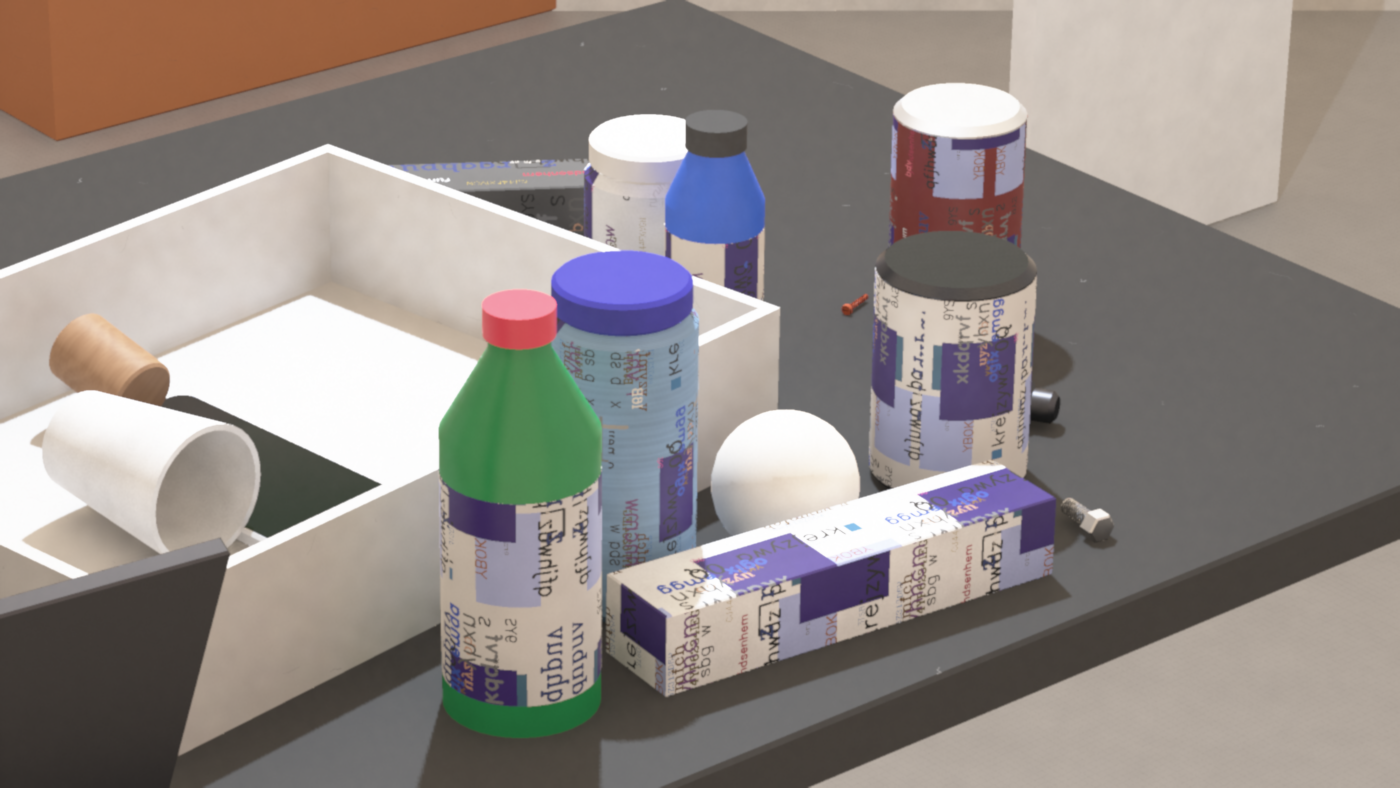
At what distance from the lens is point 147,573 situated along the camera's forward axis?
1446 mm

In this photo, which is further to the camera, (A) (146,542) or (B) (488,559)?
(A) (146,542)

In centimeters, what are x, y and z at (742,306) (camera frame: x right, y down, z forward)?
(2.0, -4.1, 193.9)

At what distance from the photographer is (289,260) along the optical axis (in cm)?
210.2

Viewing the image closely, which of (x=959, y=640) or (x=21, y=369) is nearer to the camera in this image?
(x=959, y=640)

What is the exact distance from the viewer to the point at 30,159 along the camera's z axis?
478.0 cm

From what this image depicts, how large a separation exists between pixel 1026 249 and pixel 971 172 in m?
0.17

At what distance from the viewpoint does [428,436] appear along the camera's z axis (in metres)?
1.97

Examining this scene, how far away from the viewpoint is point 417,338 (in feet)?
6.79

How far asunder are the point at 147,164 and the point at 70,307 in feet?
0.98

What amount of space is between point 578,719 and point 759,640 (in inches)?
3.62

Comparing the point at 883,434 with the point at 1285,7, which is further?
the point at 1285,7

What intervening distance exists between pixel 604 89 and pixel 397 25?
2.73 metres

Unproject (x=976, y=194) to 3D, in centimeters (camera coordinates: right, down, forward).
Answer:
(13.5, -9.8, 202.7)

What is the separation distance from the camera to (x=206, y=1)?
4895 mm

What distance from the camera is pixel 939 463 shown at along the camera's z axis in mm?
1904

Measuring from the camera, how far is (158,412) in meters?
1.85
